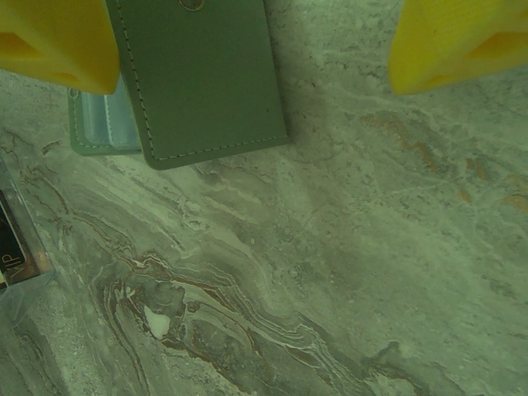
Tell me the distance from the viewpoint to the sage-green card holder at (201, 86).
~11.0 cm
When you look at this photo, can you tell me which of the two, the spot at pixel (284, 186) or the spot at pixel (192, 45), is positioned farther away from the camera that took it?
The spot at pixel (284, 186)
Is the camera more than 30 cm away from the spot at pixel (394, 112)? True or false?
False
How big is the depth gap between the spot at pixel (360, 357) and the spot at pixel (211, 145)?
~2.3 cm
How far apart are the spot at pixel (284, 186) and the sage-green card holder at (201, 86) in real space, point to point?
~5.6 cm
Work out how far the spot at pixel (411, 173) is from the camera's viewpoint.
~11.8 cm
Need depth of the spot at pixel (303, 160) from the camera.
~13.8 cm
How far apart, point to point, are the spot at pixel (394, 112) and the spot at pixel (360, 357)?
~9.9 cm
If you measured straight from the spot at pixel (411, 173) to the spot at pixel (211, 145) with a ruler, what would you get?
~7.3 cm
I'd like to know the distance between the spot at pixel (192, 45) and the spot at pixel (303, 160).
~6.2 cm
